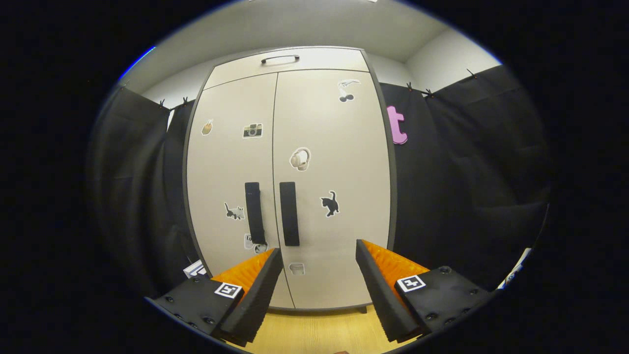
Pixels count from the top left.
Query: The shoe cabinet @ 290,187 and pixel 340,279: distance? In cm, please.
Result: 30.6
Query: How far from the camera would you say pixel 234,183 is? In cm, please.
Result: 33.2
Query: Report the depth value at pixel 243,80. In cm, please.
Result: 33.1
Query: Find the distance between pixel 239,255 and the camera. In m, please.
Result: 0.335
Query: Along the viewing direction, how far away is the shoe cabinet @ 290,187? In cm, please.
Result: 31.5
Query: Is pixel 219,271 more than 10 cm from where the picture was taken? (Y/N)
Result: Y
